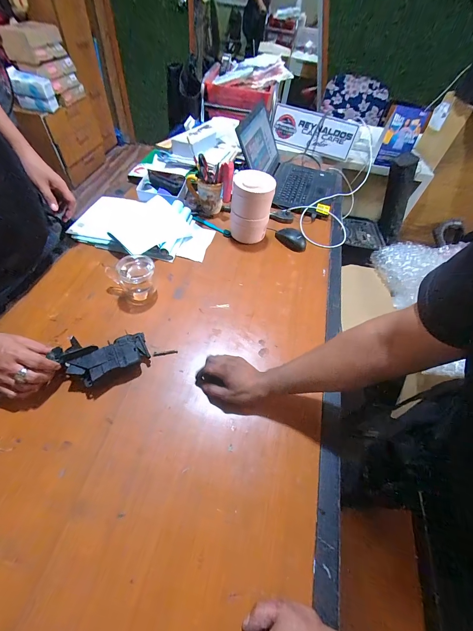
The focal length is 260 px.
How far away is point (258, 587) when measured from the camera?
1.208 ft

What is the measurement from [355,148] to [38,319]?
1.66 meters

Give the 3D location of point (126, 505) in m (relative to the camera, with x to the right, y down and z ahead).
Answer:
(-0.173, 0.299, 0.413)

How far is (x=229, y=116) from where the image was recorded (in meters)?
1.23

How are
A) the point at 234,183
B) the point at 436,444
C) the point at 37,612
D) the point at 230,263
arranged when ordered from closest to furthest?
the point at 37,612, the point at 436,444, the point at 234,183, the point at 230,263

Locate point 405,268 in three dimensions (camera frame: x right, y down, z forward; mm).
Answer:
(570, -158, 888)

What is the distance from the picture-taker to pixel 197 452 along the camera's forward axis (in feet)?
1.54

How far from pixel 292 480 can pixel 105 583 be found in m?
0.30

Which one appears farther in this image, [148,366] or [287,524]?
[148,366]

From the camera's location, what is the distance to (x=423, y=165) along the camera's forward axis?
1342mm

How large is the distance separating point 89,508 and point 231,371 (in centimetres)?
30.4

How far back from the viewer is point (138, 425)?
0.49m

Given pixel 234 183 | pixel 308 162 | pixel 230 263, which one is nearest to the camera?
pixel 234 183

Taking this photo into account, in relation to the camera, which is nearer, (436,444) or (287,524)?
(287,524)

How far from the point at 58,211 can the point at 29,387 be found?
461 millimetres

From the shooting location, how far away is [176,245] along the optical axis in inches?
30.56

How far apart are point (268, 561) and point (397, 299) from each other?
841 mm

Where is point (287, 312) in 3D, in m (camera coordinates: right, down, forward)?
(0.131, -0.007, 0.675)

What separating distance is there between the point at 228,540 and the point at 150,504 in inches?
5.20

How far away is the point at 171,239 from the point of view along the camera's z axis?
794 mm

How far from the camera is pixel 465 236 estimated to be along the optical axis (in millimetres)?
1611

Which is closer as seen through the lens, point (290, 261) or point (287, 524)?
point (287, 524)

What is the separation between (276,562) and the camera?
1.265ft
